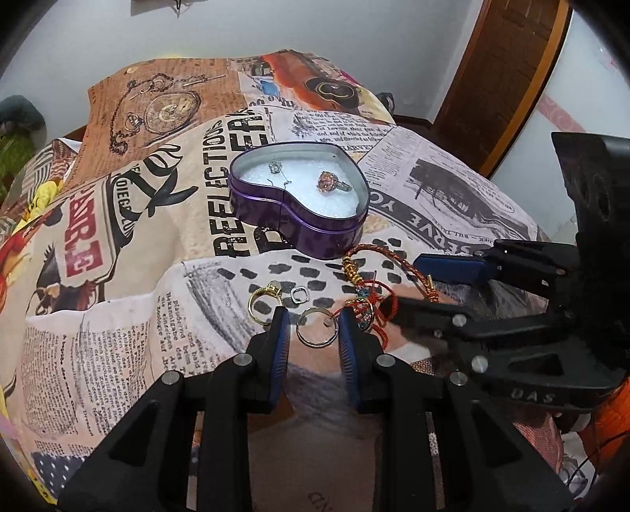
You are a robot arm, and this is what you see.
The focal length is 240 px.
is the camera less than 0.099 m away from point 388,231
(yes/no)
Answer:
No.
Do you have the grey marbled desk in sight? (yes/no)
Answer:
No.
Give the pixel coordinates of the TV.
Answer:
I'd need a view that shows the TV, and this one doesn't.
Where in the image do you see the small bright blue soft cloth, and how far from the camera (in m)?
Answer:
No small bright blue soft cloth in view, so I can't say.
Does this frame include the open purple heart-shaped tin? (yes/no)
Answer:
Yes.
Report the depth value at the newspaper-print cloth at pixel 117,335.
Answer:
Looks like 0.103 m.
